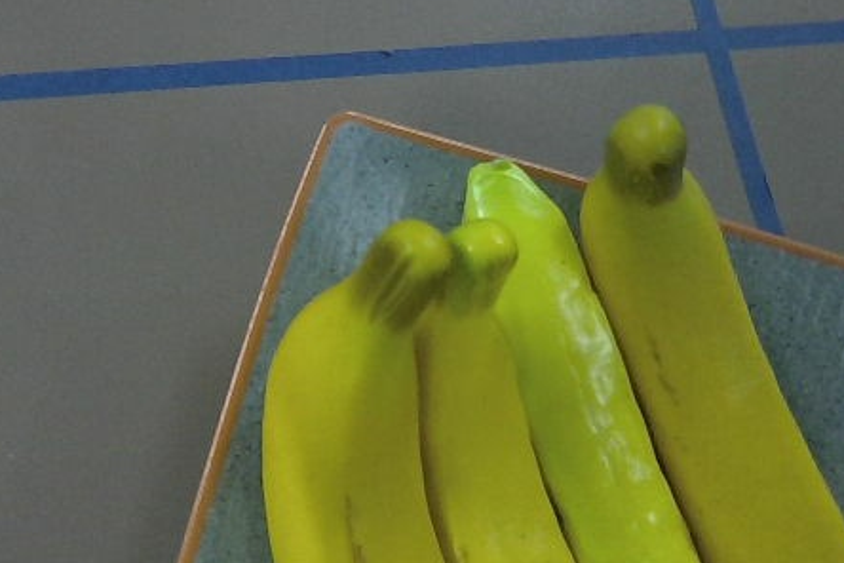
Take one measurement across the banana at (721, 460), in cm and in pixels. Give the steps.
True span ≈ 3.6 cm
Edge pixels: (672, 483), (796, 426)
Span in pixels = √((796 − 672)² + (483 − 426)²) = 136 px
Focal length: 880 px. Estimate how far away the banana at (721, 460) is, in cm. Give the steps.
Distance from the camera = focal length × true span ÷ span in pixels = 880 × 3.6 ÷ 136 = 23.3 cm
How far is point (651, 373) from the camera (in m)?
0.233
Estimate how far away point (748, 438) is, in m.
0.228
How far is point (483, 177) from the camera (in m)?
0.242
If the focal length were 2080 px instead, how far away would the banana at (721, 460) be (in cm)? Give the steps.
Distance from the camera = focal length × true span ÷ span in pixels = 2080 × 3.6 ÷ 136 = 55.1 cm
